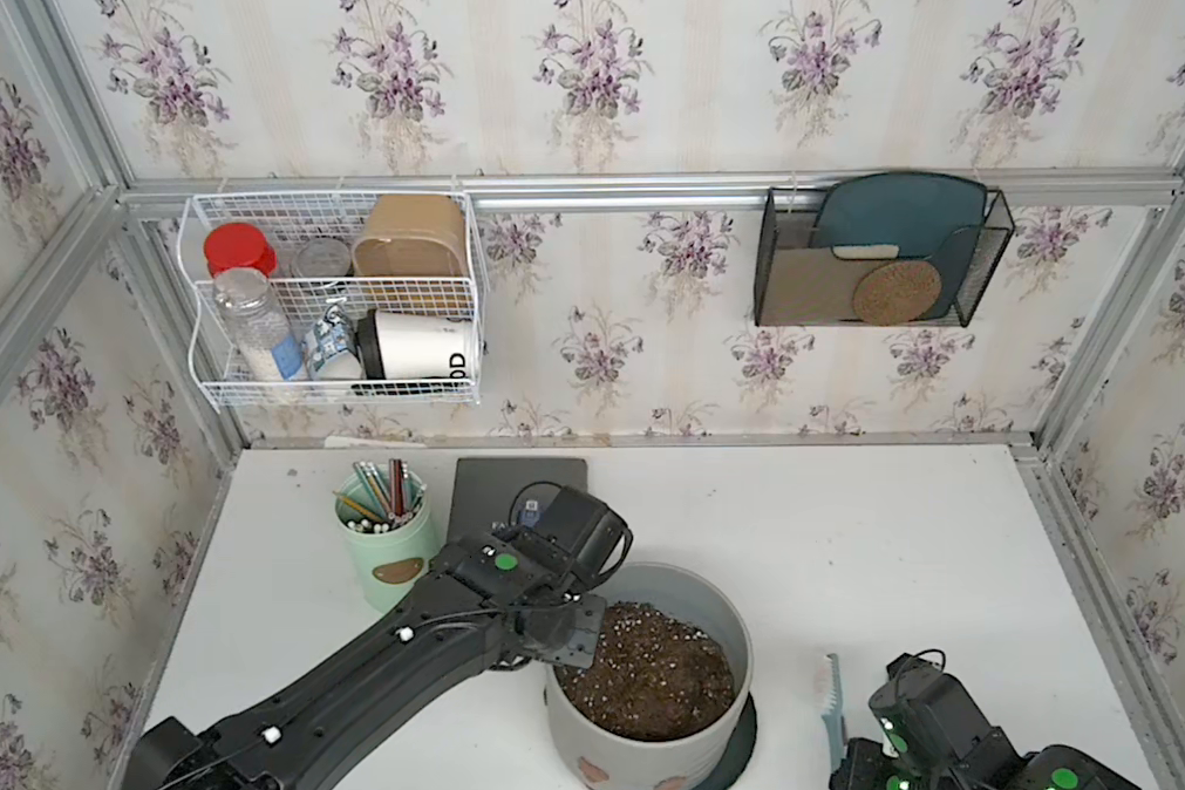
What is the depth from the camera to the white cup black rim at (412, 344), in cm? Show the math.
Actual size ≈ 12.5 cm
Edge pixels: (354, 344), (471, 344)
Apparent size = 471 - 354 = 117 px
Focal length ≈ 860 px
Distance from the camera = focal length · actual size / apparent size = 860 · 12.5 / 117 = 91.9 cm
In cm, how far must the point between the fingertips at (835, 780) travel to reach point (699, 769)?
12.7
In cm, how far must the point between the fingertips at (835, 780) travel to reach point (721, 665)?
16.1
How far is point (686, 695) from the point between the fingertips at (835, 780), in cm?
16.1
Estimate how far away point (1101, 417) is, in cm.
116.5
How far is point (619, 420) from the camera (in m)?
1.246
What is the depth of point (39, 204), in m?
0.860
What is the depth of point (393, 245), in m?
0.914
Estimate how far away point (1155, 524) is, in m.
1.066
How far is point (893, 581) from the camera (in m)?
1.079
